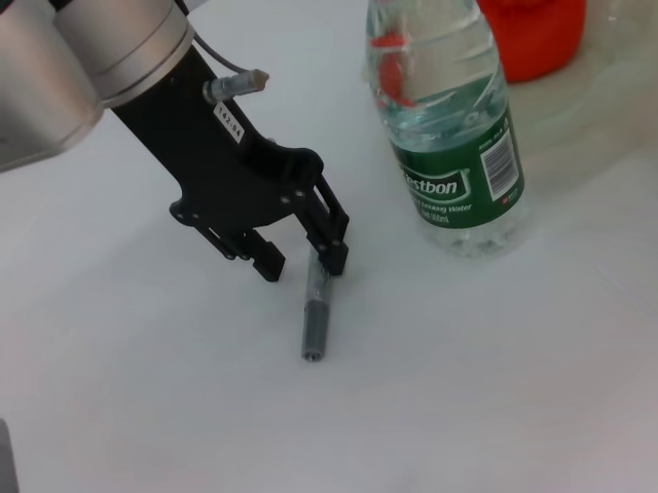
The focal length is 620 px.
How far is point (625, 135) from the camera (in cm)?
34.6
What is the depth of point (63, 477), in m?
0.33
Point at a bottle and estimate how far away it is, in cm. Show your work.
Pixel: (435, 71)
Edges: (390, 138), (508, 106)
Span in pixels = √((508 − 390)² + (138 − 106)²) = 122 px
Physical span ≈ 5.4 cm
Depth = focal length × physical span ÷ span in pixels = 620 × 5.4 ÷ 122 = 27.4 cm
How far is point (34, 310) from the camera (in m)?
0.44
